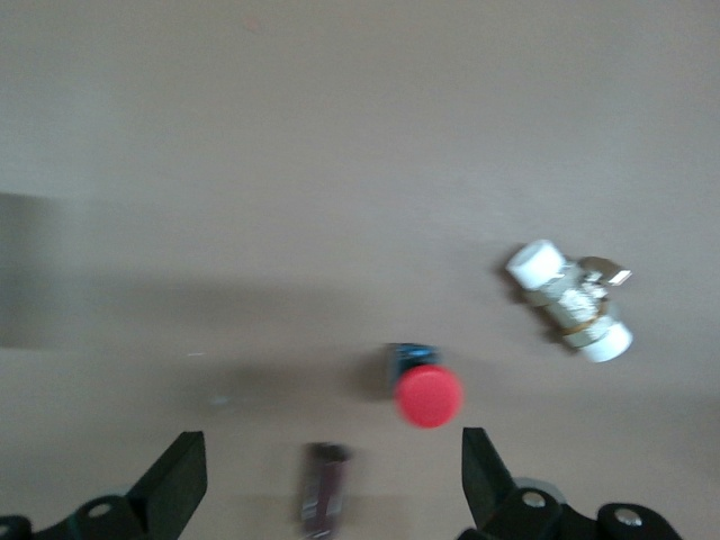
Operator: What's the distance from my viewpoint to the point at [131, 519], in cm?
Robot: 10.0 cm
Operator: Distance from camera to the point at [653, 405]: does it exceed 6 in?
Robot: yes
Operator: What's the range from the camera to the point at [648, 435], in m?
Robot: 0.349 m
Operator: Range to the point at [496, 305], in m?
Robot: 0.336 m
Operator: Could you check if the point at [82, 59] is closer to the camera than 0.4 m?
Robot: yes
